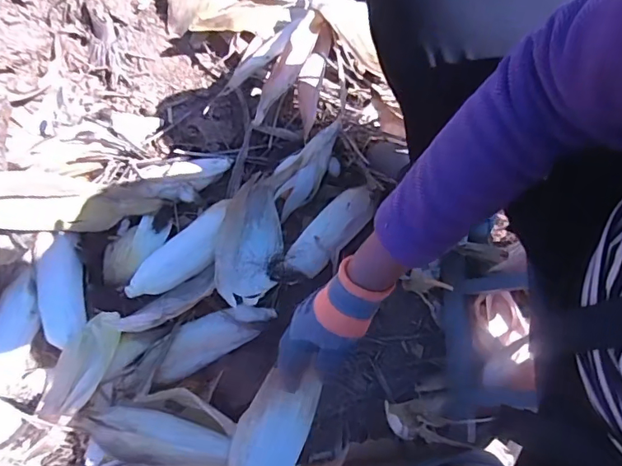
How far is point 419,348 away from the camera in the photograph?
29.62 inches

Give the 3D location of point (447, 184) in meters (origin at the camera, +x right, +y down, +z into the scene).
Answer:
(0.106, -0.037, 0.379)

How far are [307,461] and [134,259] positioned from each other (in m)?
0.378

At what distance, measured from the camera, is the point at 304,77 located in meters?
0.758

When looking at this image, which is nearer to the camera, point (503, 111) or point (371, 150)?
point (503, 111)

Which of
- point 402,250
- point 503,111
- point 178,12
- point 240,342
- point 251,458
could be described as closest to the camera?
point 503,111

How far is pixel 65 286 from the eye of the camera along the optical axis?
720 mm

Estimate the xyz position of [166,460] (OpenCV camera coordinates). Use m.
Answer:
(-0.177, 0.280, 0.621)

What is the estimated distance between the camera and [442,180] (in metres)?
0.381

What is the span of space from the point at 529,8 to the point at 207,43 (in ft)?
1.750

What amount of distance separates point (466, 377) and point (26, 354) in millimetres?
642

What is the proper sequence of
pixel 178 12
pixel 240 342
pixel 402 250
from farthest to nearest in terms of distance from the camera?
pixel 178 12, pixel 240 342, pixel 402 250

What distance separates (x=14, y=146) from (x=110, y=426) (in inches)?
19.71

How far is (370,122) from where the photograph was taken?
0.789 m

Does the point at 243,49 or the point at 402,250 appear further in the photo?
the point at 243,49

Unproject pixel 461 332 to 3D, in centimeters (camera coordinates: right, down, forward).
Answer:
(23.0, 15.2, 74.8)

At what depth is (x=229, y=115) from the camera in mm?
807

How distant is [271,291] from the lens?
2.466ft

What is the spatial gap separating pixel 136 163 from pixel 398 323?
482mm

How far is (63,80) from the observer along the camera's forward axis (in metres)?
0.833

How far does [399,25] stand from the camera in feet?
1.509

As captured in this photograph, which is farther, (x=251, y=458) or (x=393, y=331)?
(x=393, y=331)

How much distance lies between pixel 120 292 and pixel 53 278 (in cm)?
9.4
